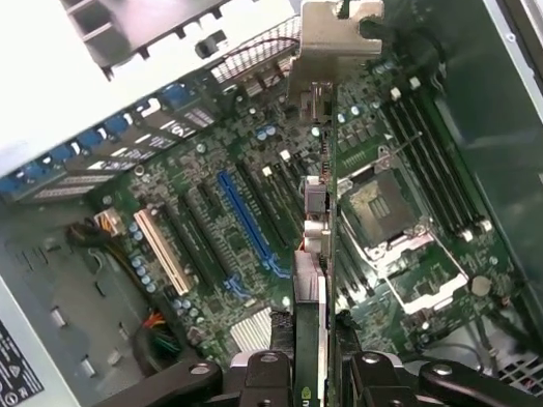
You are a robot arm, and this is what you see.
> Which is further off, the spot at <225, 273> or the spot at <529, 8>?
The spot at <225, 273>
> what is distance of the spot at <506, 297> to the camera
Measure in millimetres.
377 mm
> In this photo, does the spot at <69, 8> lie less than 200 mm from the point the shot was taken from? Yes or no?
No
> How far back from the lens is the spot at <178, 211>? Measure in millimetres.
387 mm
> Does the camera see the spot at <478, 33> at a greater distance than the spot at <139, 249>? Yes or no?
No
